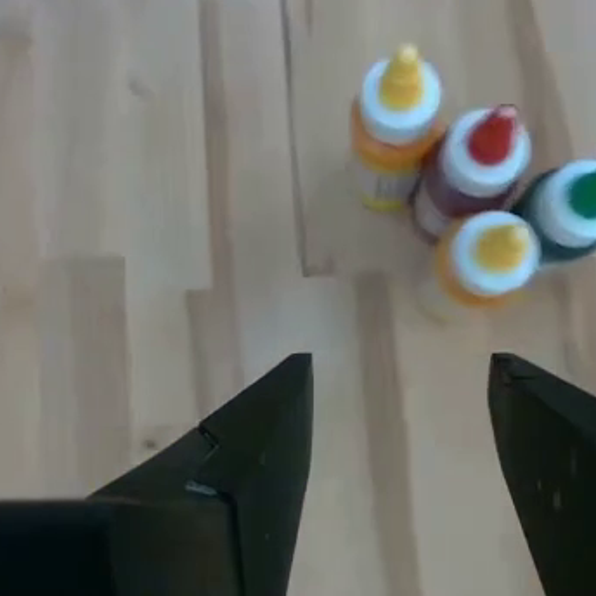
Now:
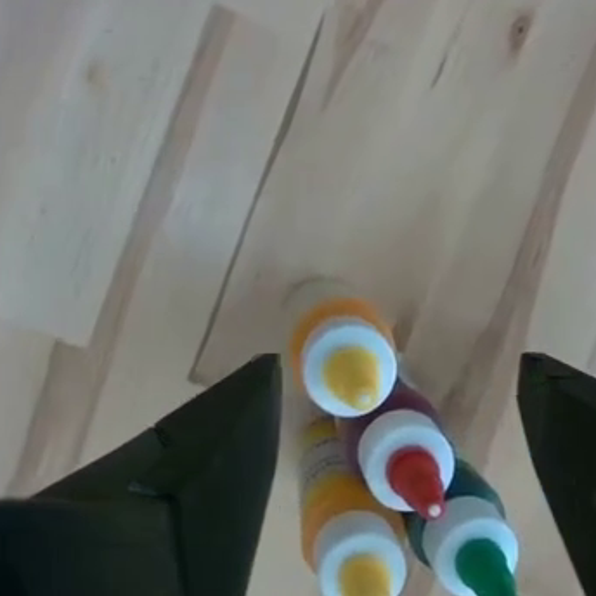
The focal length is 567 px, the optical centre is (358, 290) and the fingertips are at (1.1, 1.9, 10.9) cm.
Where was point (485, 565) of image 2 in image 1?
out of view
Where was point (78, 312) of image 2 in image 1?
[195, 262]
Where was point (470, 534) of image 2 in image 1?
[577, 170]
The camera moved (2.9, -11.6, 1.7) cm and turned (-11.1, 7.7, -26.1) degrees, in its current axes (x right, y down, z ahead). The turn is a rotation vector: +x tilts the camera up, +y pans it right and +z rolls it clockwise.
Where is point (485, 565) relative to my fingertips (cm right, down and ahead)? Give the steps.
In image 1: out of view, so can't triangulate
Depth by eye ≈ 16.7 cm
Right of the camera = (x − centre x) × depth ÷ focal length = (485 − 358) × 16.7 ÷ 567 = 3.7 cm
Down from the camera = (y − centre y) × depth ÷ focal length = (565 − 290) × 16.7 ÷ 567 = 8.1 cm
From the fingertips = (right, down, depth) − fingertips = (3.7, 8.1, 16.7) − (1.1, 1.9, 10.9) = (2.6, 6.2, 5.8) cm
Between the fingers? no
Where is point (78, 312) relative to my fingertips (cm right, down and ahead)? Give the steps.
In image 1: (195, 262)
Lens distortion: small
Corrected for the turn = (195, 262) rotated by (11.1, -7.7, 26.1) degrees = (160, 54)
Parallax in y = 54 − 312 = -258 px
Pixels from centre = 54 − 290 = -236 px
Depth = (focal length × move down − pixels from centre × move ahead) ÷ parallax = (567 × (-11.6) − (-236) × 1.7) ÷ (-258) = (-6577.2 − (-401.2)) ÷ (-258) = -6176 ÷ (-258) = 23.9 cm
Right of the camera = (x − centre x) × depth ÷ focal length = (78 − 358) × 23.9 ÷ 567 = -11.8 cm
Down from the camera = (y − centre y) × depth ÷ focal length = (312 − 290) × 23.9 ÷ 567 = 0.9 cm
From the fingertips = (right, down, depth) − fingertips = (-11.8, 0.9, 23.9) − (1.1, 1.9, 10.9) = (-12.9, -1.0, 13.0) cm
Between the fingers? no
